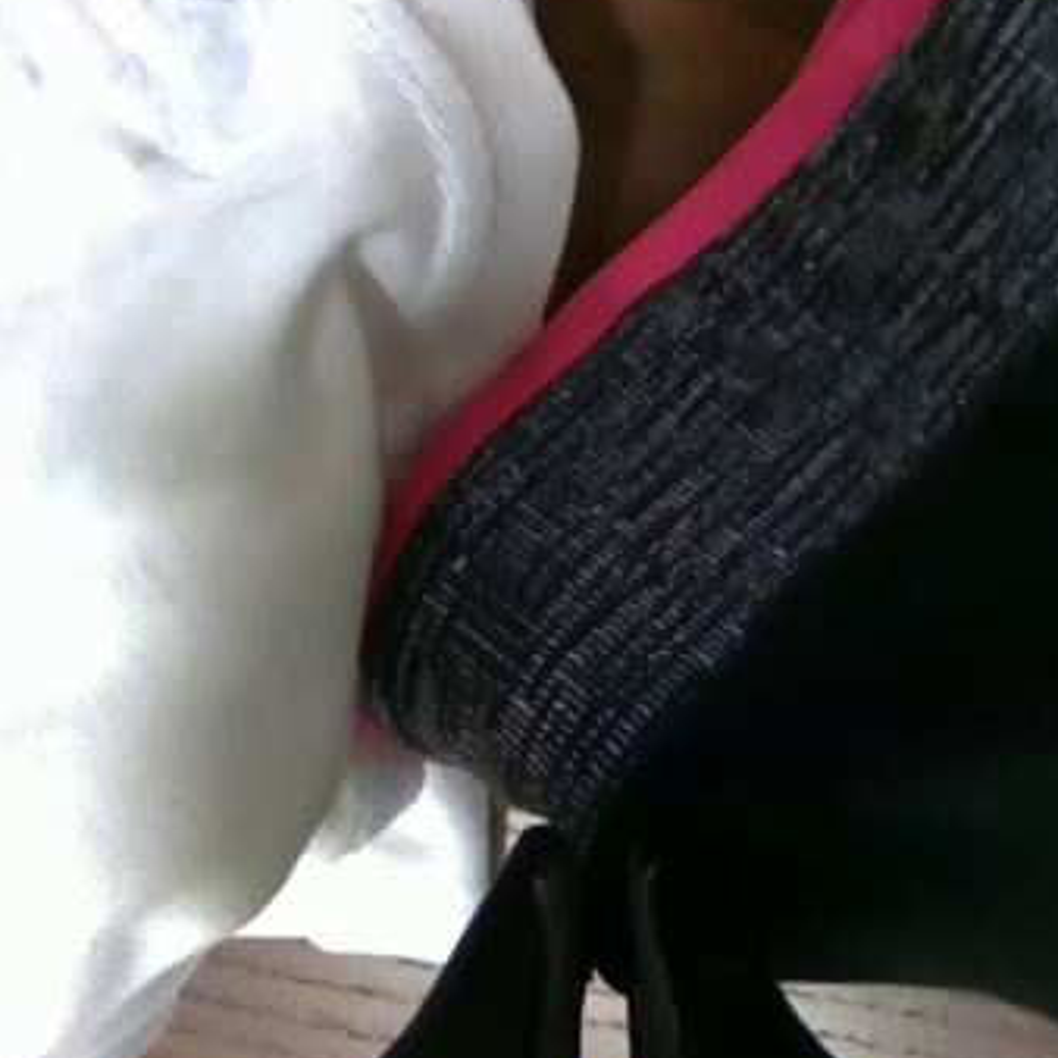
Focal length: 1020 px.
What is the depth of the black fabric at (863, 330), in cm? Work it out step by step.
True size ≈ 3.9 cm
Edge pixels: (746, 220), (960, 421)
Size in pixels = sqrt((960 - 746)^2 + (421 - 220)^2) = 294 px
Distance from the camera = focal length * true size / size in pixels = 1020 * 3.9 / 294 = 13.5 cm
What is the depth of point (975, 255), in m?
0.133
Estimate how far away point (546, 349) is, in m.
0.125
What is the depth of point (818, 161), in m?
0.126
